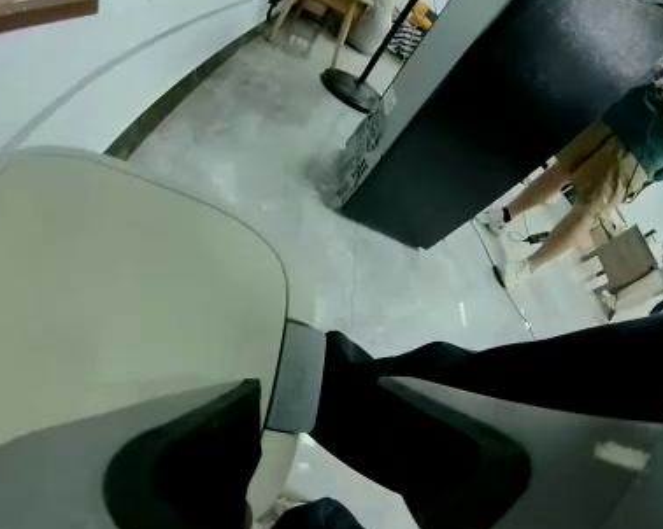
What distance separates the spot at pixel (399, 270) from the camera? Approximately 84.3 cm
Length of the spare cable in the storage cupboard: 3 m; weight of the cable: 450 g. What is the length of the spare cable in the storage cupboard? 3 m
Which lies at a shorter distance from the camera: the spot at pixel (365, 58) or the lamp stand at pixel (362, 88)? The lamp stand at pixel (362, 88)
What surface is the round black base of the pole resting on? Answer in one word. Floor
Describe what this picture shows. A tilted view of a room with a pale rounded surface and dark gripper parts up close, a shiny grey floor, a large dark panel, and a person in tan shorts standing in the background.
